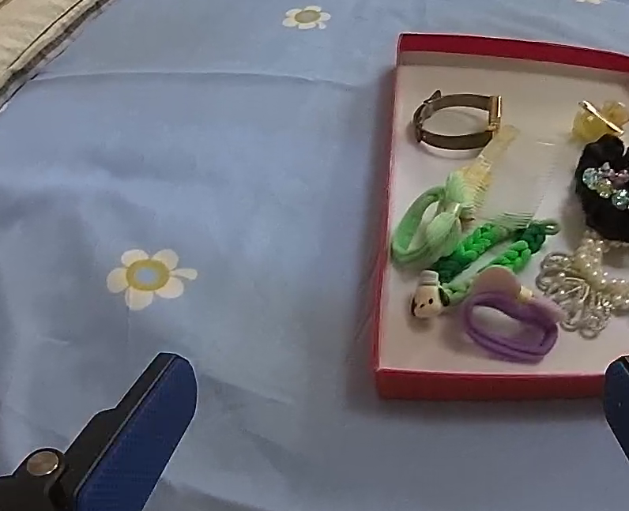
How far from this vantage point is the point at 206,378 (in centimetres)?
22.1

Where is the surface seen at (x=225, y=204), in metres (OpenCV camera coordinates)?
(-0.054, -0.030, 0.293)

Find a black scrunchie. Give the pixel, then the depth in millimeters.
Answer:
[599,212], 230 millimeters

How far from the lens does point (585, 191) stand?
0.250 metres

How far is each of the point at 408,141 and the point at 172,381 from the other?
0.822ft

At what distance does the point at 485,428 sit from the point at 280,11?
416 mm

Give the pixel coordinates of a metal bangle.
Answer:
[458,122]

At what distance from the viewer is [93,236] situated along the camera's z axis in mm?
284

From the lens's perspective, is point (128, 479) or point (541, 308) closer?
point (128, 479)

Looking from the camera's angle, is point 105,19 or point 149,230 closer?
point 149,230

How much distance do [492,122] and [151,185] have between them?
227 mm

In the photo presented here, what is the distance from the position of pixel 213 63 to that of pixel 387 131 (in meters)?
0.177

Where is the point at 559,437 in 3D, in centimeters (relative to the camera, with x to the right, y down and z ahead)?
(10.4, 8.3, 18.5)

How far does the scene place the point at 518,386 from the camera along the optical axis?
0.185 m

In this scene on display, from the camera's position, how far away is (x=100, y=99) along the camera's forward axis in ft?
1.263

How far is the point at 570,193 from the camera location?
272 millimetres

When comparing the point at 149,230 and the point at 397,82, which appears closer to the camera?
the point at 149,230

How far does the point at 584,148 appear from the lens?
27.4cm

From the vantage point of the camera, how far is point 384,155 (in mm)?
306

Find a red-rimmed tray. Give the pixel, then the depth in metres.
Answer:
[569,385], 0.180 metres
